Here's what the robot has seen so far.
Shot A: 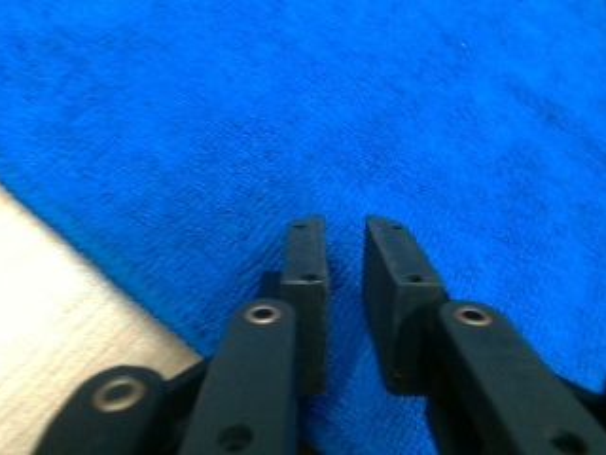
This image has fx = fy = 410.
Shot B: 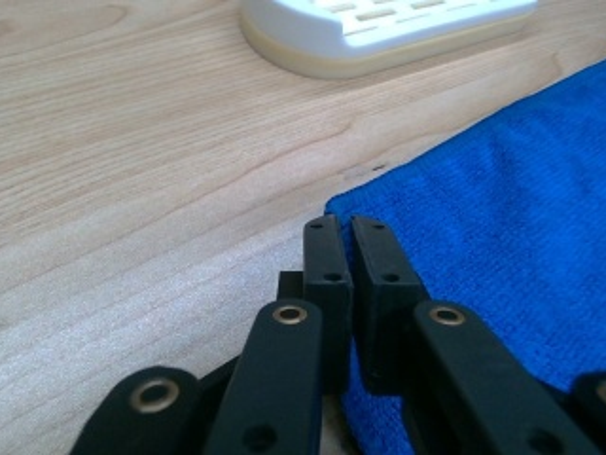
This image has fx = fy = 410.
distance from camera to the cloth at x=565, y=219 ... 14.4 centimeters.
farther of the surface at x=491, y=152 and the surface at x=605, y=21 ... The surface at x=605, y=21.
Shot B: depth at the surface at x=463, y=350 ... 6.1 centimeters.
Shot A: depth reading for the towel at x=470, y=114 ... 16.1 centimeters.
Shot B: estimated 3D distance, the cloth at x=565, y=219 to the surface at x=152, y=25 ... 17.4 centimeters.
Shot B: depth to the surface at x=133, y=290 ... 10.6 centimeters.
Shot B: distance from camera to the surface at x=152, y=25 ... 16.5 centimeters.
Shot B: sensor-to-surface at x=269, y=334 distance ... 6.5 centimeters.
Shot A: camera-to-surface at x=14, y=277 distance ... 10.2 centimeters.
